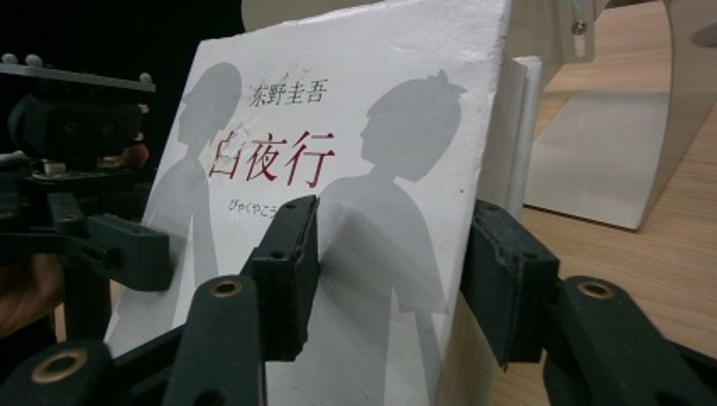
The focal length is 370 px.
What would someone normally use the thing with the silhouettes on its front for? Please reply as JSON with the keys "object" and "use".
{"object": "book", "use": "reading"}
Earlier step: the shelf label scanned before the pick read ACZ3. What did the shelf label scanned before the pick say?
It said ACZ3.
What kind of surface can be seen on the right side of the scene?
It is a light brown surface with a wood-grain look.
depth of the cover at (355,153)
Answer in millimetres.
approximately 105 millimeters
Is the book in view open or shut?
The book is shut.
